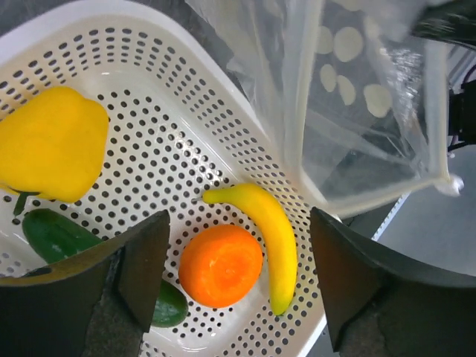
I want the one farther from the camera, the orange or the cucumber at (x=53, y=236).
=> the orange
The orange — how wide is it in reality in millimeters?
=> approximately 82 millimetres
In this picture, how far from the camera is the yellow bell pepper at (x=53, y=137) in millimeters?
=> approximately 203 millimetres
